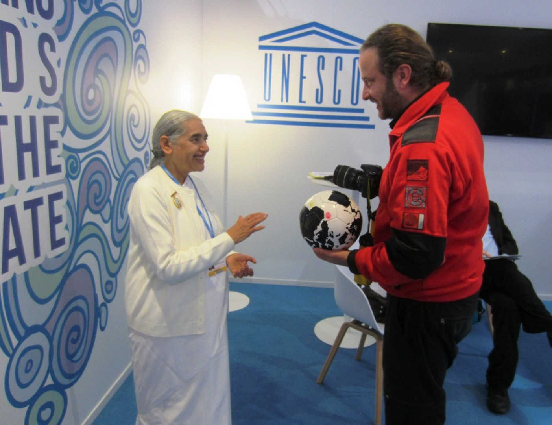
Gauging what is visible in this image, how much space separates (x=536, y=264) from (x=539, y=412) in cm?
182

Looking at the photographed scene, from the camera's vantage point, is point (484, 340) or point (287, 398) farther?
point (484, 340)

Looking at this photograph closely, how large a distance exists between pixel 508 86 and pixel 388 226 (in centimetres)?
276

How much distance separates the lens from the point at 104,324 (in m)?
2.23

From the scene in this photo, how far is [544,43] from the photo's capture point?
3.46 m

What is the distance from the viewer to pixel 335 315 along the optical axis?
11.3 feet

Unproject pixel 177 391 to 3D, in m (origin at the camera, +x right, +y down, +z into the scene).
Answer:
(-0.37, 0.66, 1.69)

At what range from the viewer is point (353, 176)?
65.7 inches

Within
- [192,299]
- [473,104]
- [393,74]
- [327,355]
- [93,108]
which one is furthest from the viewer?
[473,104]

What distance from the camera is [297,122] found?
374 centimetres

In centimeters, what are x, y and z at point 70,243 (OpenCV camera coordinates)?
(-84, 13, 187)

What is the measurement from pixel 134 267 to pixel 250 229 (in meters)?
0.44

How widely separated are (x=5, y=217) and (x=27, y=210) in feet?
0.37

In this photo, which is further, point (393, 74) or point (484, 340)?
point (484, 340)

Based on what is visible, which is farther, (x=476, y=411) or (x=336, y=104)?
(x=336, y=104)

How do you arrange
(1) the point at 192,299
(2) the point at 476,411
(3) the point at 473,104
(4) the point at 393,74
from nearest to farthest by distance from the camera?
(4) the point at 393,74
(1) the point at 192,299
(2) the point at 476,411
(3) the point at 473,104

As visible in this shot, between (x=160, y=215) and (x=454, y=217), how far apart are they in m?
0.93

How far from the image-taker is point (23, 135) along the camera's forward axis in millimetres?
1524

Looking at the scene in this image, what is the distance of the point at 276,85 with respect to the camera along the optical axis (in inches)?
145

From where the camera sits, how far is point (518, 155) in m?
3.68

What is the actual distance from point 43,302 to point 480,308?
9.55 ft

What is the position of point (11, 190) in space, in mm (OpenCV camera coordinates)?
(-858, -71, 1477)

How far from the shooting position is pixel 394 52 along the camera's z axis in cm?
132
